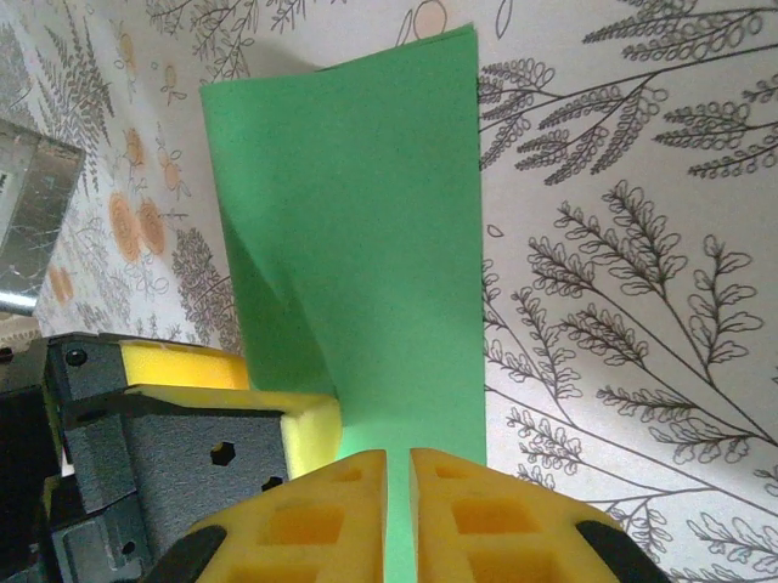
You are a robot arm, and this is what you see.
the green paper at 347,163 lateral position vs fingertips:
Left 13 mm
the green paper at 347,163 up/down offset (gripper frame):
Up 48 mm
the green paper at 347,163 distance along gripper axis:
67 mm
